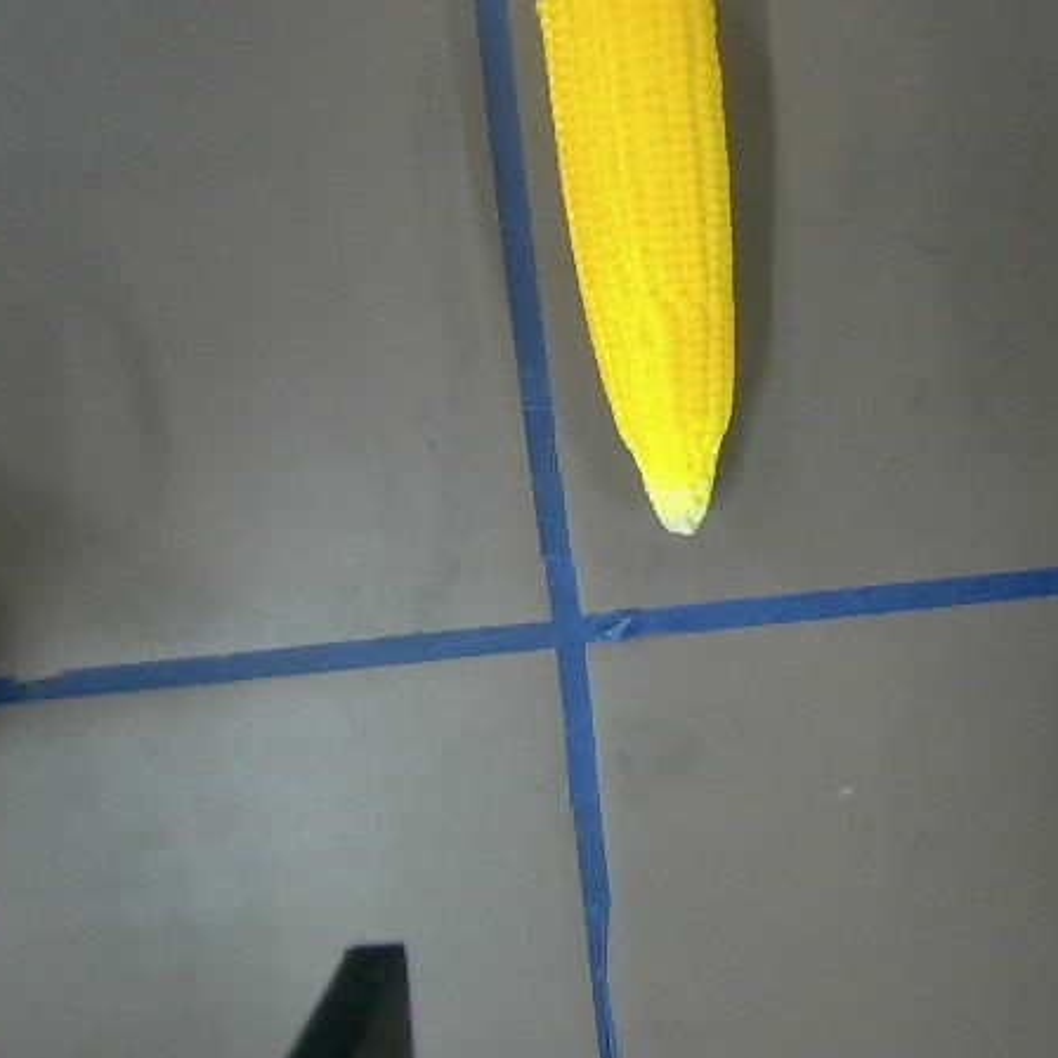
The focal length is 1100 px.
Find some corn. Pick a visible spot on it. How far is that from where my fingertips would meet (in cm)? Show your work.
Where the fingertips would meet: pixel (736, 965), depth ≈ 16.0 cm
Corn: pixel (636, 81), depth ≈ 29.6 cm
Forward = object depth - fingertip depth = 29.6 - 16.0 = 13.6 cm
Right of the fingertips ≈ -1.7 cm
Down from the fingertips ≈ -19.0 cm
Straight-line distance = √(forward² + right² + down²) = √(13.6² + (-1.7)² + (-19.0)²) = 23.4 cm
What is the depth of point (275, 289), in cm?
34.9
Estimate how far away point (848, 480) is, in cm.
36.4
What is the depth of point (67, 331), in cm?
35.1
